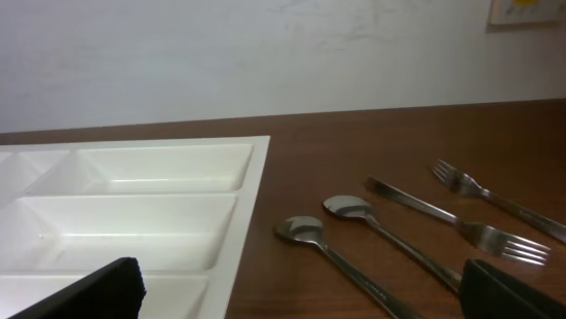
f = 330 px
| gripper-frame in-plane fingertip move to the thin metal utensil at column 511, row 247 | 20 cm right / 14 cm down. |
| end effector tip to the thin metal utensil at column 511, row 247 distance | 30 cm. |
